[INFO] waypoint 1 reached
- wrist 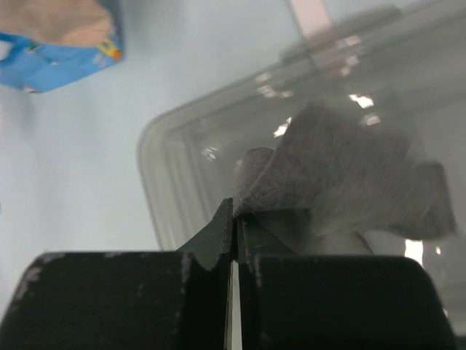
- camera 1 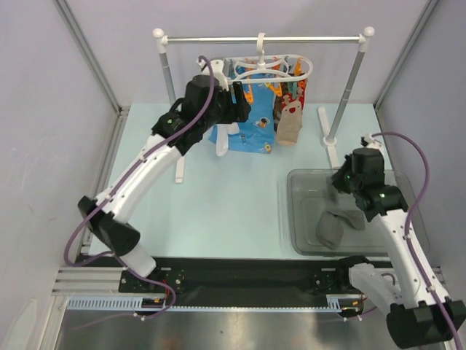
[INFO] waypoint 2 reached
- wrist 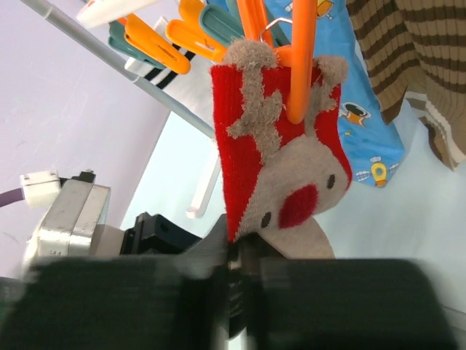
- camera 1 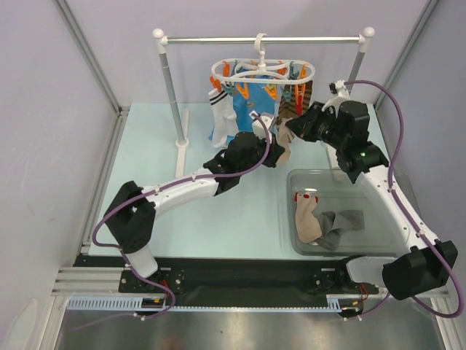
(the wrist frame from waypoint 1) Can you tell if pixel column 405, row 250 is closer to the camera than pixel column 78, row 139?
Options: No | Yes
Yes

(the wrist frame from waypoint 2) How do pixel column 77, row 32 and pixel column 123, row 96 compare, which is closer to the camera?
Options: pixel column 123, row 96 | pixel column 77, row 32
pixel column 77, row 32

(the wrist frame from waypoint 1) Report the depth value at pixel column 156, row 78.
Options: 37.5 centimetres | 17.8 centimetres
37.5 centimetres

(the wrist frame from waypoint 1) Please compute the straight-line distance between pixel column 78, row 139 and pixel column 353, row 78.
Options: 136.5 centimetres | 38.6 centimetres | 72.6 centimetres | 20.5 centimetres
38.6 centimetres

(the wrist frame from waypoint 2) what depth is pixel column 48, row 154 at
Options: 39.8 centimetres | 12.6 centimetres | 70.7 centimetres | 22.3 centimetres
70.7 centimetres

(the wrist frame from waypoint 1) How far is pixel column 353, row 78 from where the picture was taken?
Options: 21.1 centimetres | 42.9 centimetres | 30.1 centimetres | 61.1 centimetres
30.1 centimetres

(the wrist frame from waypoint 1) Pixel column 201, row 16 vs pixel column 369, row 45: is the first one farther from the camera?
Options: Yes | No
Yes

